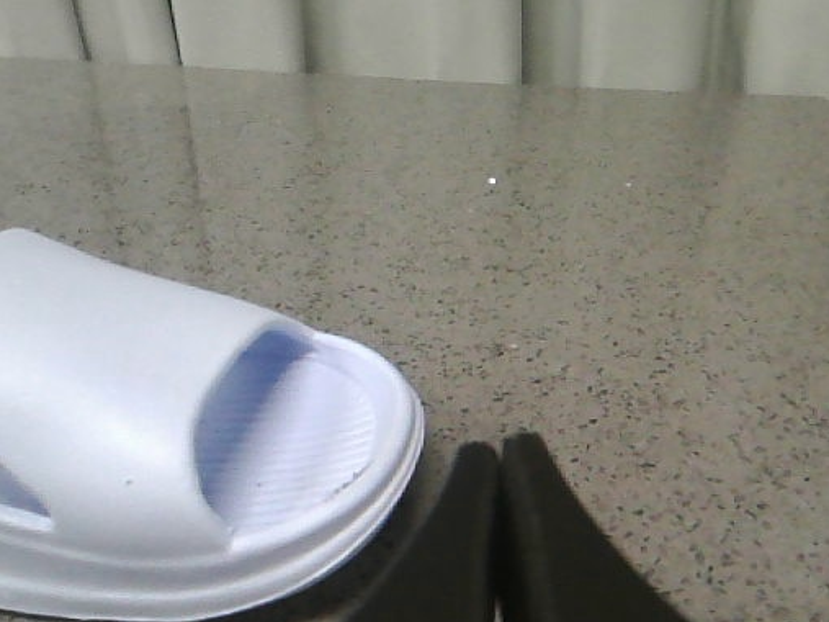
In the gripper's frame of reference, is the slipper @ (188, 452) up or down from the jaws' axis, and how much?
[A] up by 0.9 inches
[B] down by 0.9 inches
B
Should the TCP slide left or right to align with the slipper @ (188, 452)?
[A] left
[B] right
A
